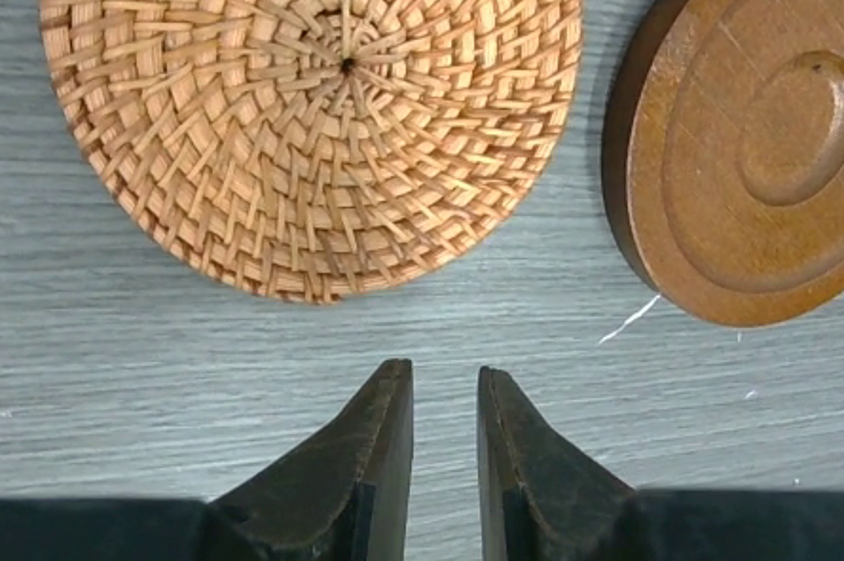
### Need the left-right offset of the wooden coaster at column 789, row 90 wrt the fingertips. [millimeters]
right by 88

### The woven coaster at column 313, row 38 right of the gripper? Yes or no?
No.

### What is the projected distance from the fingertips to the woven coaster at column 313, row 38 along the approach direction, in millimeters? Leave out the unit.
47

